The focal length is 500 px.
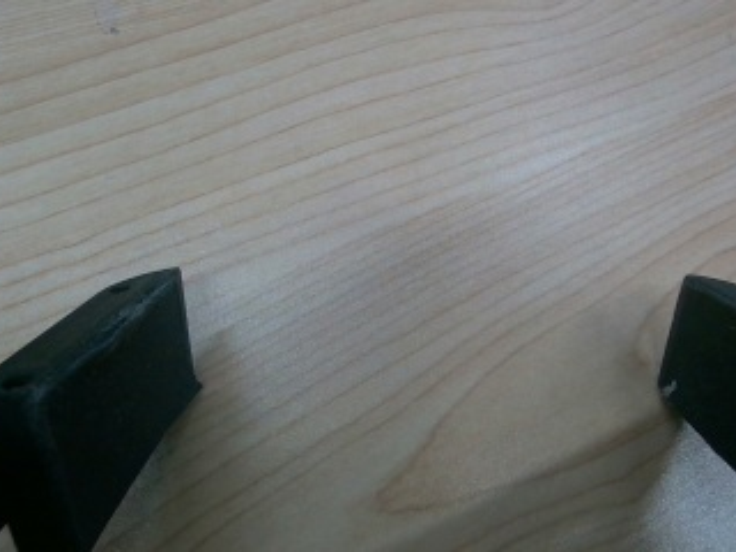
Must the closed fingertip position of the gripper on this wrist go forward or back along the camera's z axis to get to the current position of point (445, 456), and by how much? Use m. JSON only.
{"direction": "back", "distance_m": 0.022}

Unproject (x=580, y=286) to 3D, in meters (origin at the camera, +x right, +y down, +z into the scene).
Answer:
(0.045, 0.002, 0.105)

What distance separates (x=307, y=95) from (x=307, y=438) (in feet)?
0.28

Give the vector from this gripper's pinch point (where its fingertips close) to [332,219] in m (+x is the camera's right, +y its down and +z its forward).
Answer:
(-0.020, -0.020, -0.001)

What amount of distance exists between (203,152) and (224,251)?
0.092 ft

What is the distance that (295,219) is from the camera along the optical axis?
113mm

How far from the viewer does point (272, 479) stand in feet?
0.30

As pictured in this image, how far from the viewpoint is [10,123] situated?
0.13 metres

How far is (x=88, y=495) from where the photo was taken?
0.206 ft

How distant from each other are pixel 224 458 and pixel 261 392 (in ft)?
0.04

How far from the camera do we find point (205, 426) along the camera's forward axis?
9.4 centimetres

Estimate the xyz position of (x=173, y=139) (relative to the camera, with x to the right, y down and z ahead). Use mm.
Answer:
(-47, -33, 123)

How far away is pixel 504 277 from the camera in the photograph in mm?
106

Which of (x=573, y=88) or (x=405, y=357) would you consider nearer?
(x=405, y=357)

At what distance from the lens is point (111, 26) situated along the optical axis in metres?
0.14

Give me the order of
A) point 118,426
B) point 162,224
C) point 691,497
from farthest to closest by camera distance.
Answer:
point 162,224 → point 691,497 → point 118,426

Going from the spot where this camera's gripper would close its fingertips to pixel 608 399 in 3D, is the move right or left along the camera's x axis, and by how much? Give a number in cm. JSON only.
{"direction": "right", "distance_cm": 3.4}

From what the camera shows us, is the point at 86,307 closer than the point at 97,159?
Yes

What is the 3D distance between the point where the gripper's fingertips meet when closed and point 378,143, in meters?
0.04

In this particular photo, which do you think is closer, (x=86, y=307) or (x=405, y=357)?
(x=86, y=307)

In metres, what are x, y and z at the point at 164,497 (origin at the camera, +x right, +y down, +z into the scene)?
(-0.036, 0.040, 0.090)

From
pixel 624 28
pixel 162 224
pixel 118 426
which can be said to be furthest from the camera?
pixel 624 28

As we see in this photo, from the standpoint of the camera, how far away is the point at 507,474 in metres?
0.09

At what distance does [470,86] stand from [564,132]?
0.03 meters

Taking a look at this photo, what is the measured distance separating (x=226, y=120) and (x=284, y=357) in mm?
63

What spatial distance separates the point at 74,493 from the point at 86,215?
0.07 m

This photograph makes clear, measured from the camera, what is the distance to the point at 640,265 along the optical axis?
0.11 meters
